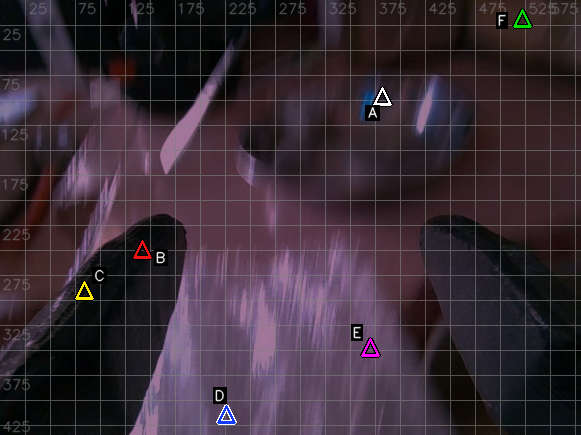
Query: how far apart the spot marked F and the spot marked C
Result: 40.3 centimeters
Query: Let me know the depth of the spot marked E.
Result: 11.9 centimeters
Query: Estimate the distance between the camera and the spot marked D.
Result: 11.2 centimeters
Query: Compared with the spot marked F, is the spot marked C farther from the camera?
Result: no
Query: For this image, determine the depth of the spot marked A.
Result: 31.4 centimeters
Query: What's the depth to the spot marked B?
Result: 7.4 centimeters
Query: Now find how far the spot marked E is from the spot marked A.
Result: 24.9 centimeters
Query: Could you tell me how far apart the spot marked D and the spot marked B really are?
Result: 6.8 centimeters
